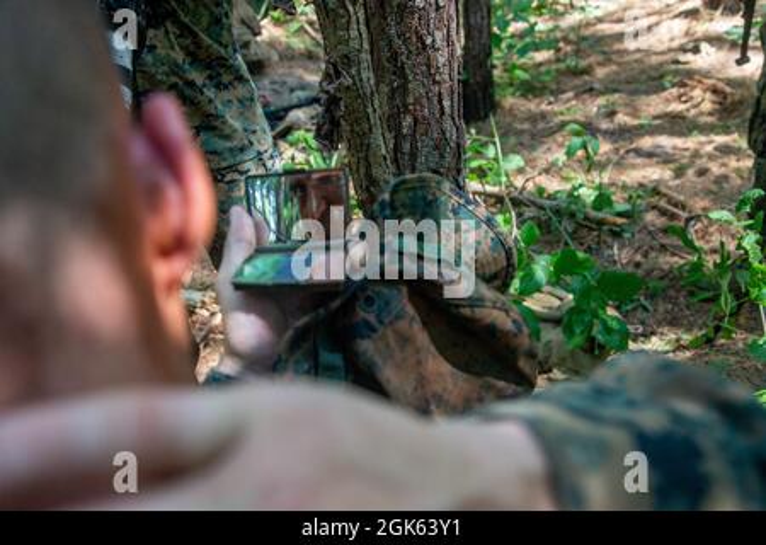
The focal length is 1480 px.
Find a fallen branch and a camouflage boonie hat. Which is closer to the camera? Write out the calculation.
Fallen branch: at (543, 203), depth ≈ 294.7 cm
Camouflage boonie hat: at (424, 322), depth ≈ 129.6 cm
Depths: 129.6 < 294.7
Closer to the camera: camouflage boonie hat
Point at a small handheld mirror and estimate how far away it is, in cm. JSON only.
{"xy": [298, 230], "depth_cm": 141.2}
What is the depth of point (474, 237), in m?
1.388
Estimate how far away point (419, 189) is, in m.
1.365
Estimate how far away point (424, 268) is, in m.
1.282
